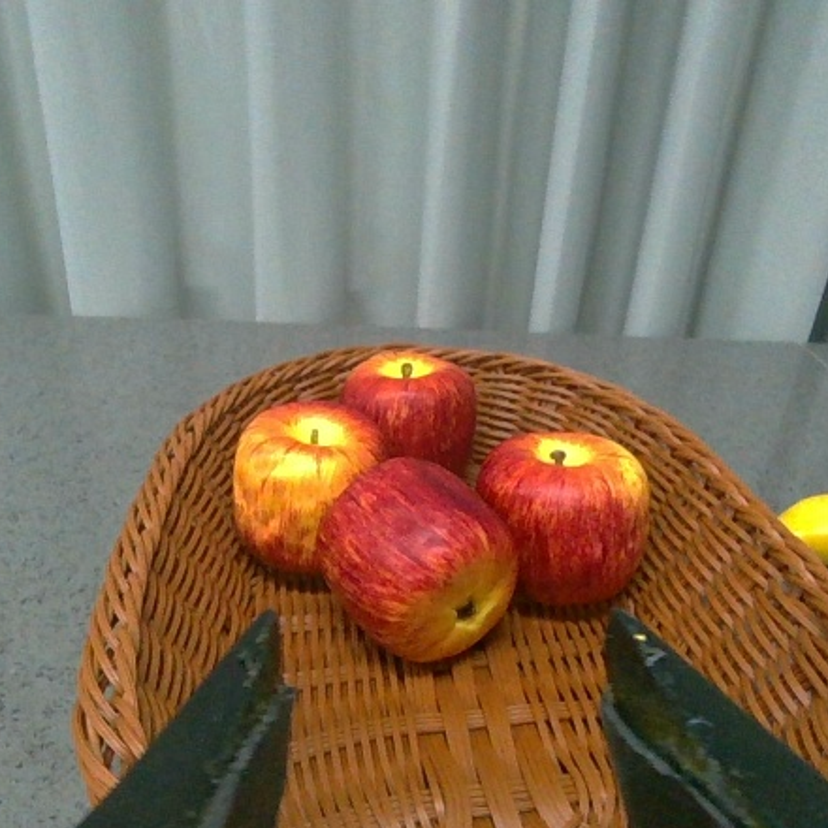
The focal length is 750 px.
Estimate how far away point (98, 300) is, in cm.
65.5
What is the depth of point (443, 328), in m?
0.665
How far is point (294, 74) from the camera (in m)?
0.560
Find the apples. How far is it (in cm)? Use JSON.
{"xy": [420, 554], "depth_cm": 25.5}
